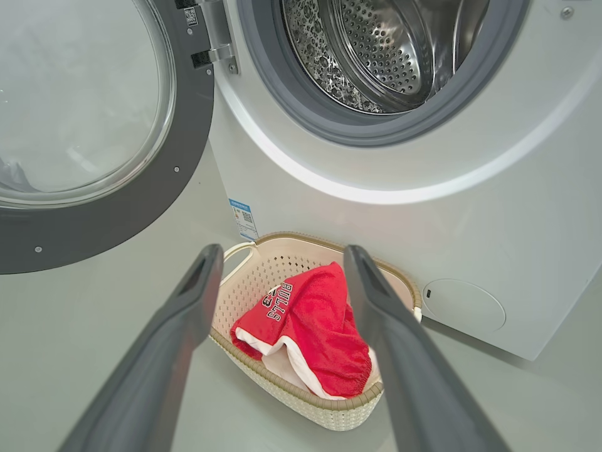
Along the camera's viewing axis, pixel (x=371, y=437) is 40.5 cm out.
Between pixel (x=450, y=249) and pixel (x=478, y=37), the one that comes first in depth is pixel (x=478, y=37).
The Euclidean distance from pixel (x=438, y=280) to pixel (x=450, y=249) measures 6.4 cm.
